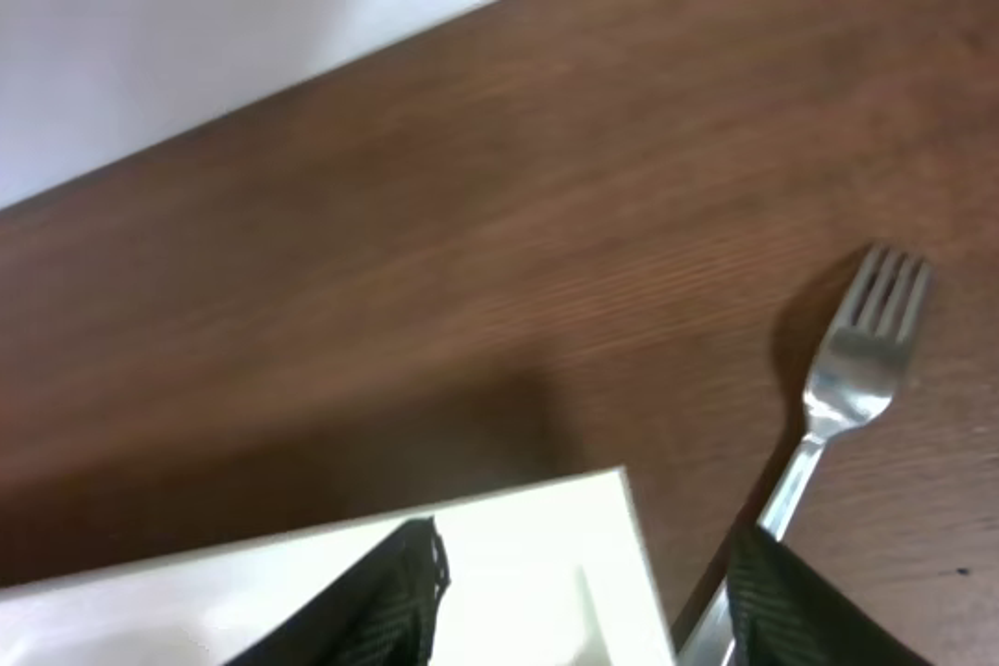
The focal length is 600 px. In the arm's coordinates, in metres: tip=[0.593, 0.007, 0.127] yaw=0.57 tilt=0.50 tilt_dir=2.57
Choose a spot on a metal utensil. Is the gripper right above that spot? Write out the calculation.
Metal utensil: pixel (861, 361)
Going straight down, the gripper lands at: (655, 433)
Offset right in the picture ≈ 0.070 m
Offset up in the picture ≈ 0.028 m
Picture right, in the arm's axes = (cos(yaw), sin(yaw)) = (cos(0.57), sin(0.57)) = (0.842, 0.540)
Picture up, in the arm's axes = (-sin(yaw), cos(yaw)) = (-0.540, 0.842)
Move = offset right × picture right + offset up × picture up = 0.070 × (0.842, 0.540) + 0.028 × (-0.540, 0.842) = (0.044, 0.061) m
Goal = tip + move = (0.593, 0.007) + (0.044, 0.061) = (0.637, 0.068) m
Length of the move = √(0.044² + 0.061²) = 0.075 m
Lined up (within 0.02 m)? 0.075 ≥ 0.02, so no
